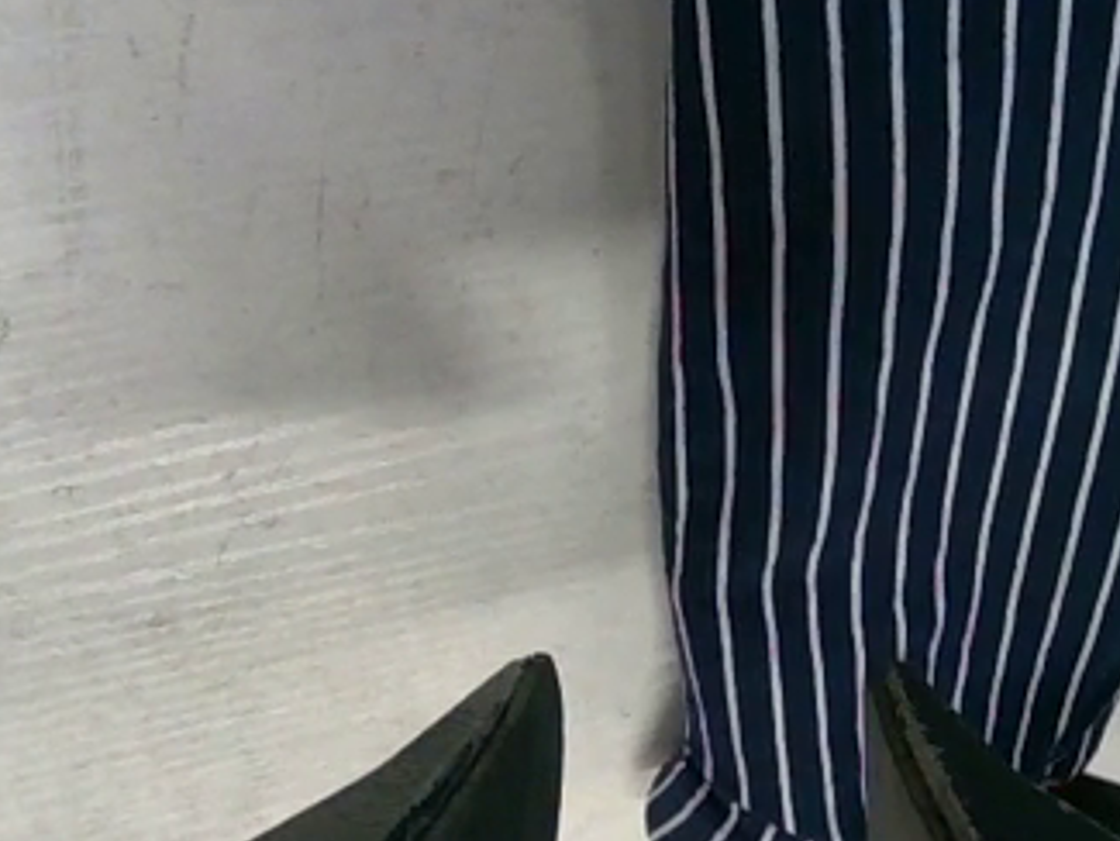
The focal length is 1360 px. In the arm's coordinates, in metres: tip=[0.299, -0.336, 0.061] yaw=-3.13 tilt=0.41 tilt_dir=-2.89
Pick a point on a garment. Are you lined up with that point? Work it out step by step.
Garment: at (1118, 12)
Where the gripper would land: (597, 434)
Error right in the image ≈ 0.062 m
Error up in the image ≈ 0.050 m
Image right, in the arm's axes = (cos(yaw), sin(yaw)) = (cos(-3.13), sin(-3.13)) = (-1.000, -0.012)
Image up, in the arm's axes = (-sin(yaw), cos(yaw)) = (0.012, -1.000)
Move = error right × image right + error up × image up = 0.062 × (-1.000, -0.012) + 0.050 × (0.012, -1.000) = (-0.061, -0.051) m
New position = tip + move = (0.299, -0.336) + (-0.061, -0.051) = (0.238, -0.387) m
Length of the move = √((-0.061)² + (-0.051)²) = 0.080 m
Lined up (within 0.02 m)? 0.080 ≥ 0.02, so no
